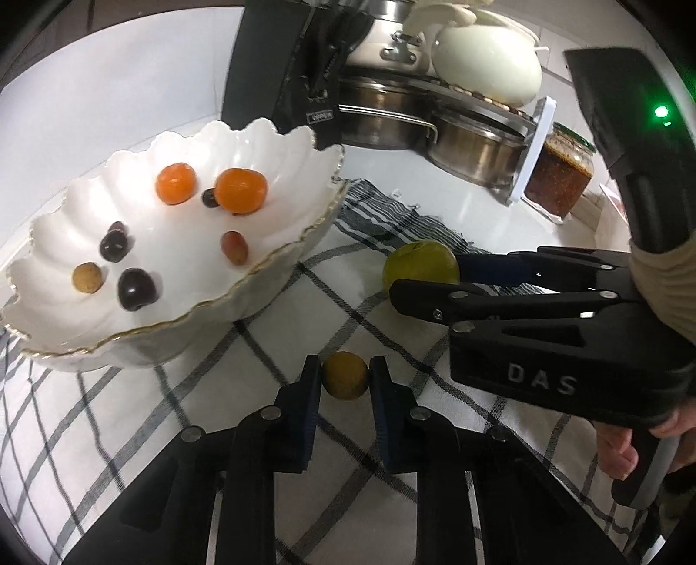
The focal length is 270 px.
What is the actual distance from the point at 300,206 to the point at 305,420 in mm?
155

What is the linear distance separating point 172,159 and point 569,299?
1.127ft

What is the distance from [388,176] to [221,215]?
0.205m

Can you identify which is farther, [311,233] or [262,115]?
[262,115]

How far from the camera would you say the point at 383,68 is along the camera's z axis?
271 mm

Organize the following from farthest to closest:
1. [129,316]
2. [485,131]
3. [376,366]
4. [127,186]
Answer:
[485,131]
[127,186]
[129,316]
[376,366]

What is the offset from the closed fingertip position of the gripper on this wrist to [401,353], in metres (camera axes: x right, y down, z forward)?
(0.033, -0.001, 0.021)

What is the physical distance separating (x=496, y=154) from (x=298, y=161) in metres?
0.281

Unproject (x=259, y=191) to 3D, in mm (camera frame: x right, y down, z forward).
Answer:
(-70, -84, 198)

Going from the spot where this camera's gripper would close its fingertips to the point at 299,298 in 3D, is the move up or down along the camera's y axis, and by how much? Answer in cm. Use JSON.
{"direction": "up", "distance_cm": 3.3}

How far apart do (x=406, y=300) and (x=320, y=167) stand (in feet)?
0.395

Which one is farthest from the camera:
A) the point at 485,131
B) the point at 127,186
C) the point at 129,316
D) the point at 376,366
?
the point at 485,131

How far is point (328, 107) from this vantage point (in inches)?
9.89

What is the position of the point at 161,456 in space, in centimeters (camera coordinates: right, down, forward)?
(-5.2, 4.6, 5.2)

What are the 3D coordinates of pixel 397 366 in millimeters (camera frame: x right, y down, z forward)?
(30, 40, 146)

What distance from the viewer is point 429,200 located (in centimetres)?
27.7

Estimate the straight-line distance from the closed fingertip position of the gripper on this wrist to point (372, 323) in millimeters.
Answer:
41

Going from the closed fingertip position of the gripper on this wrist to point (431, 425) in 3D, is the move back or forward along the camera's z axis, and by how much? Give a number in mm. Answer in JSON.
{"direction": "back", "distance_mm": 60}

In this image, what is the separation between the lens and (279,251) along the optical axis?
0.093 meters

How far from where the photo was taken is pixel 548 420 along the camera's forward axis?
12.3 cm

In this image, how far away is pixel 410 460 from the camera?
63 mm

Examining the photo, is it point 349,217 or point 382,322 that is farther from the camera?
point 349,217

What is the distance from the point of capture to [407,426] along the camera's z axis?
2.88 inches

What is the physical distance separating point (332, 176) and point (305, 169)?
0.049m

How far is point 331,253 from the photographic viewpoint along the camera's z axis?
20.0 cm

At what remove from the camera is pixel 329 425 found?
0.121m
